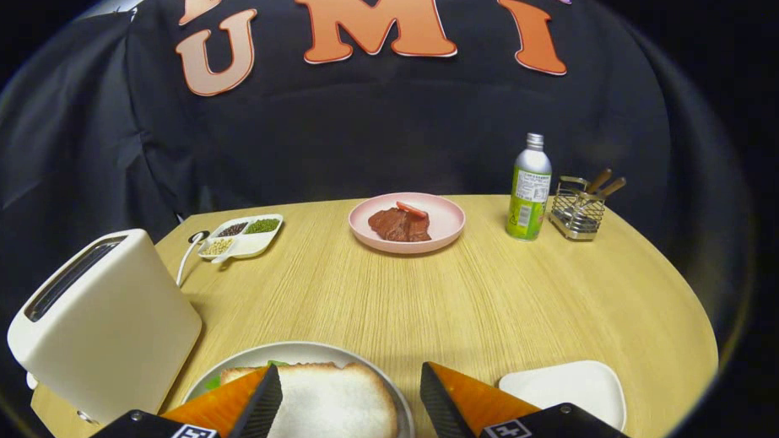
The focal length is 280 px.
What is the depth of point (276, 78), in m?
0.557
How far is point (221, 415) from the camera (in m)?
0.085
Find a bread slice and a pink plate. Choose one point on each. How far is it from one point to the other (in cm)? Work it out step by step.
Bread slice: at (337, 420), depth: about 17.8 cm
Pink plate: at (446, 213), depth: about 50.0 cm
Difference in the image plane: about 30.7 cm
Depth difference = 50.0 - 17.8 = 32.2 cm
Straight-line distance = sqrt(difference in the image plane^2 + depth difference^2) = sqrt(30.7^2 + 32.2^2) = 44.5 cm
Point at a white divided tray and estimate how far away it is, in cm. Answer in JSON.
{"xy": [251, 243], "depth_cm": 47.9}
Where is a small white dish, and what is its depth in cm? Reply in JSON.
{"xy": [539, 388], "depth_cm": 18.0}
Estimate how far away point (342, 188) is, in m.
0.742
